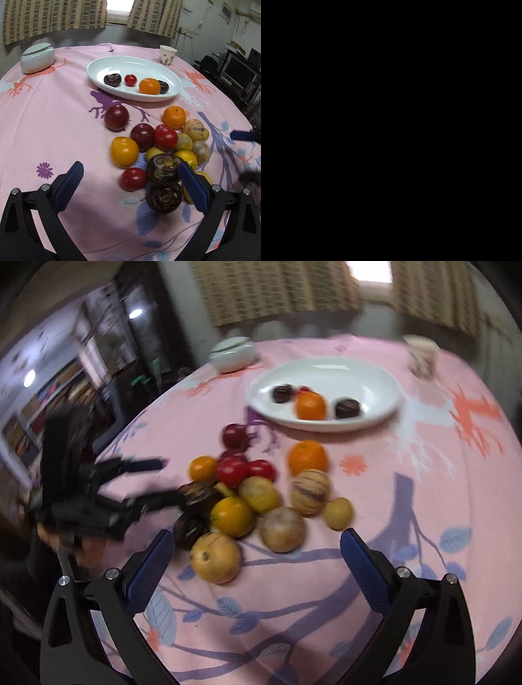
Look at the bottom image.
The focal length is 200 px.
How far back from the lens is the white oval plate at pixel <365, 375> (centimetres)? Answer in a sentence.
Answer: Along the camera's viewing axis, the white oval plate at pixel <365, 375> is 30.4 cm out.
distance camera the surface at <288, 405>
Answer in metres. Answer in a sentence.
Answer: The surface at <288, 405> appears at a camera distance of 0.308 m.
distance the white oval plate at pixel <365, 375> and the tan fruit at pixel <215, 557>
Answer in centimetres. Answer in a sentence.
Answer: Going straight from the white oval plate at pixel <365, 375> to the tan fruit at pixel <215, 557> covers 37.7 cm.
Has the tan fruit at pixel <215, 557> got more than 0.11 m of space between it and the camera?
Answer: yes
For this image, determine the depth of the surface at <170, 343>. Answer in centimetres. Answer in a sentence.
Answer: The surface at <170, 343> has a depth from the camera of 115.4 cm.
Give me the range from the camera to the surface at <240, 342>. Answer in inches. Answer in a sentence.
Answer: From the viewpoint of this photo, the surface at <240, 342> is 18.4 in away.
